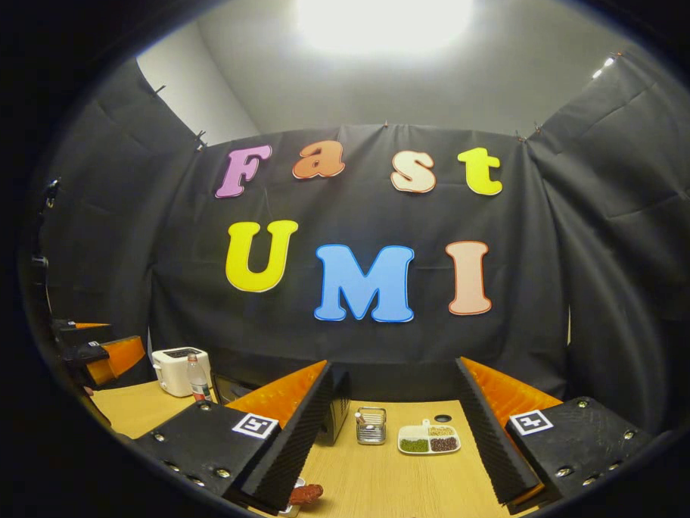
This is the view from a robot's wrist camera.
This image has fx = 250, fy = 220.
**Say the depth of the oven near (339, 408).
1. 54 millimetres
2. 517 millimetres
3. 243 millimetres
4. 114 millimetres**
2

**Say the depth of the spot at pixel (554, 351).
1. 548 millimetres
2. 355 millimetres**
1

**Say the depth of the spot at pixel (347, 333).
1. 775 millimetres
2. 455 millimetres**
1

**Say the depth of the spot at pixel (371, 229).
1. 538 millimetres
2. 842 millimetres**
2

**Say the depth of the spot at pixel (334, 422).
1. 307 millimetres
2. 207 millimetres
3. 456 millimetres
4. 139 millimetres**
3

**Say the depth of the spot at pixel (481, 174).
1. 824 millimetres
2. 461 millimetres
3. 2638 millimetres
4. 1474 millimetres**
1

